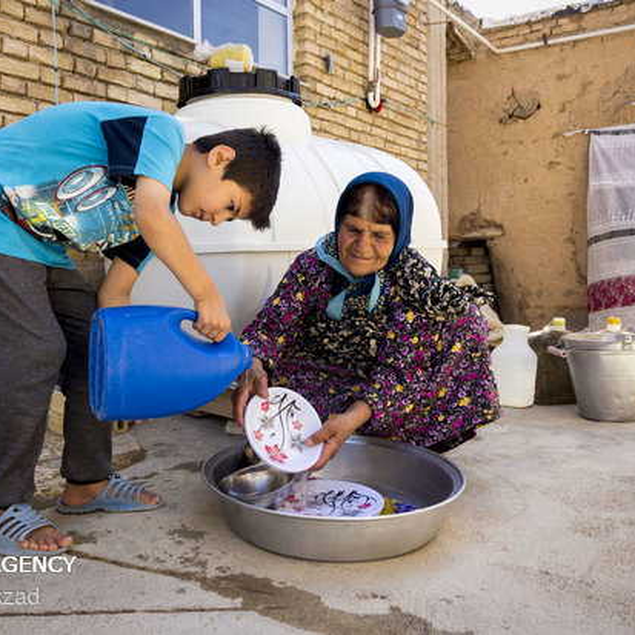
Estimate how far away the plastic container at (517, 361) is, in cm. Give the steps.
Edge pixels: (514, 324), (514, 408)
True size ≈ 39.1 cm
Size in the image = 408 - 324 = 84 px
Focal length ≈ 620 px
Distance from the camera = focal length * true size / size in the image = 620 * 39.1 / 84 = 288.6 cm
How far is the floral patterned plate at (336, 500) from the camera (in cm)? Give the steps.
Edge pixels: (283, 498), (384, 504)
True size ≈ 26.9 cm
Size in the image = sqrt((384 - 283)^2 + (504 - 498)^2) = 101 px
Distance from the camera = focal length * true size / size in the image = 620 * 26.9 / 101 = 165.1 cm
